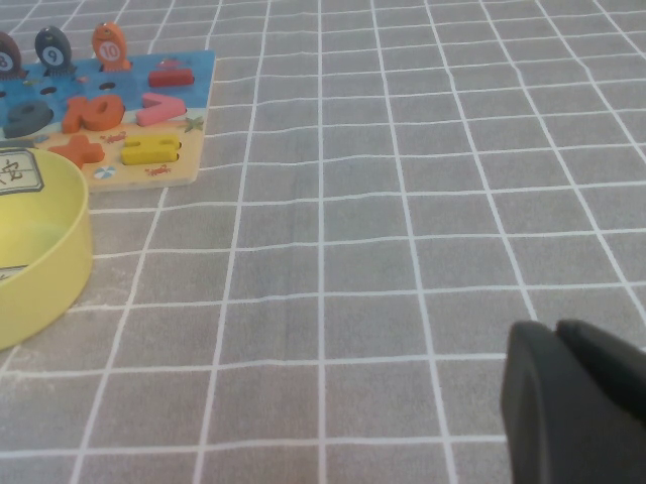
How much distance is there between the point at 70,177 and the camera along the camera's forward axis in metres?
0.34

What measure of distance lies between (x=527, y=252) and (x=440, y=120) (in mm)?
138

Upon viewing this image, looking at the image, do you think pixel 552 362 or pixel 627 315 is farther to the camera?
pixel 627 315

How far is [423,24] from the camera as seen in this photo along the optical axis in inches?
20.77

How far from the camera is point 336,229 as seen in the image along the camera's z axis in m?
0.34

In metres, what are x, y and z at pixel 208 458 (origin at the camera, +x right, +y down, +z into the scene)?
(-0.042, 0.083, 0.243)

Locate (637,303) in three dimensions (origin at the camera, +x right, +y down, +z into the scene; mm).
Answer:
(147, 25, 281)

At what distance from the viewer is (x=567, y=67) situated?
45.1cm

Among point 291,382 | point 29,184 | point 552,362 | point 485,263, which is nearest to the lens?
point 552,362

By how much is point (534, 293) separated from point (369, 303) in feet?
0.26

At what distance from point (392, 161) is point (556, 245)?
11.6 centimetres

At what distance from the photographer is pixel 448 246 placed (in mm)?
322

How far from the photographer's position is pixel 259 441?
0.808 ft

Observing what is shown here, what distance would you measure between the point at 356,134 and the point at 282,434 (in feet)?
0.75

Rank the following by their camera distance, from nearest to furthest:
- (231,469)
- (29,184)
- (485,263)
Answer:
(231,469) → (485,263) → (29,184)

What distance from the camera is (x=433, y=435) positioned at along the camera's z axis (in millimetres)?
241

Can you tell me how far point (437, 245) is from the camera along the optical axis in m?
0.32

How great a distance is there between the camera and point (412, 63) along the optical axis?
1.575ft

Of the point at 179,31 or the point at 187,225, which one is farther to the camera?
the point at 179,31

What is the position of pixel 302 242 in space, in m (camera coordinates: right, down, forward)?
(-0.007, -0.004, 0.336)

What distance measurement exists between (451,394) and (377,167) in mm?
171

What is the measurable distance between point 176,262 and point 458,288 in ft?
0.50

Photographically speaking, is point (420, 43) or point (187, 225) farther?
point (420, 43)
